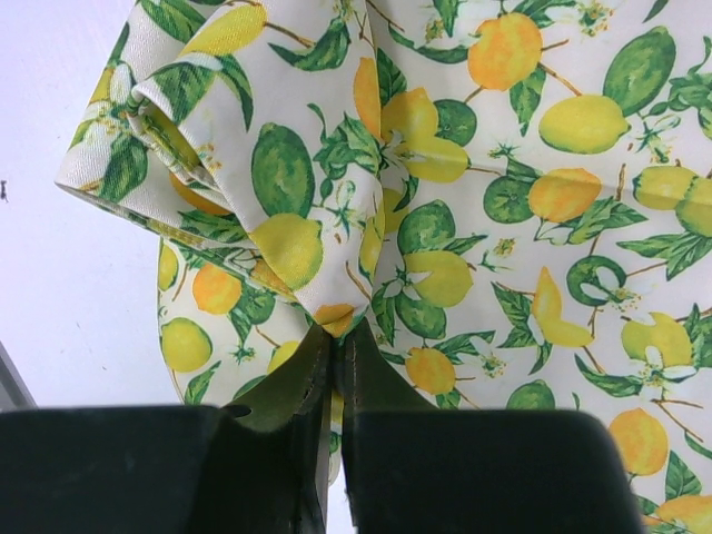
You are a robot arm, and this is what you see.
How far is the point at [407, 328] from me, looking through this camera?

17.6 cm

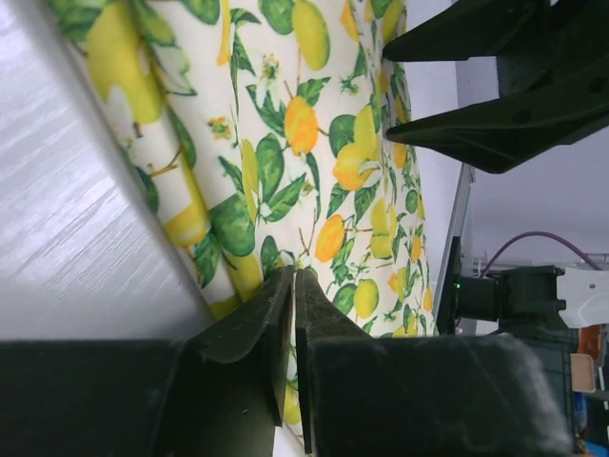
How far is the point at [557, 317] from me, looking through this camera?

46.2 cm

